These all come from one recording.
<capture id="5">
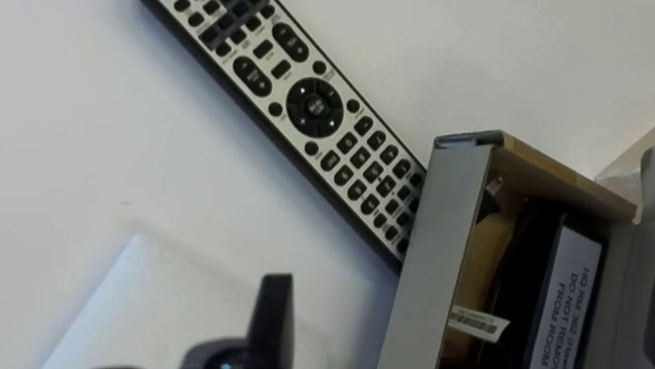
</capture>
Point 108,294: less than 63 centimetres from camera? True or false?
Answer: true
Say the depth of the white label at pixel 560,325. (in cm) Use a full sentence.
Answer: From where the picture was taken, the white label at pixel 560,325 is about 34.8 centimetres away.
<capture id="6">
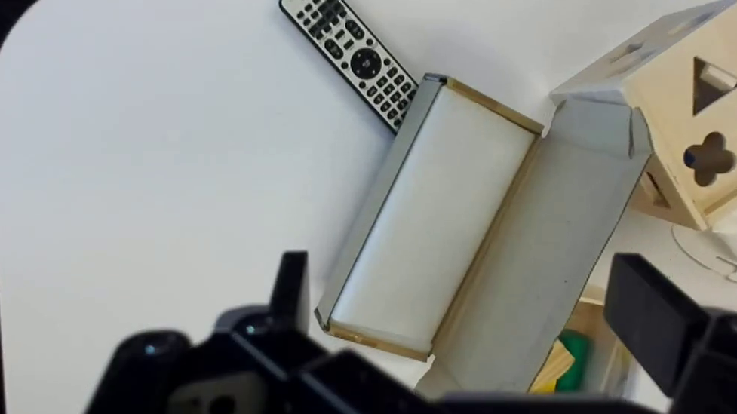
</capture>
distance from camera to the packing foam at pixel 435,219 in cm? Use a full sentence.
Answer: Measured from the camera, the packing foam at pixel 435,219 is 53.8 centimetres away.
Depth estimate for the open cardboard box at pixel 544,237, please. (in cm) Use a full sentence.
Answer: The depth of the open cardboard box at pixel 544,237 is 50.4 centimetres.
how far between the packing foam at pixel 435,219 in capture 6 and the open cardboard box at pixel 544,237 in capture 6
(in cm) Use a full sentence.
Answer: distance from the packing foam at pixel 435,219 in capture 6 to the open cardboard box at pixel 544,237 in capture 6 is roughly 10.1 centimetres
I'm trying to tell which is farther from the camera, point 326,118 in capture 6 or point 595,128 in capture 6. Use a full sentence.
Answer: Between point 326,118 in capture 6 and point 595,128 in capture 6, the greater distance from the camera belongs to point 326,118 in capture 6.
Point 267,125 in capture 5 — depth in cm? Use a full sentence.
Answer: Seen from the camera, point 267,125 in capture 5 lies at a depth of 32.1 centimetres.
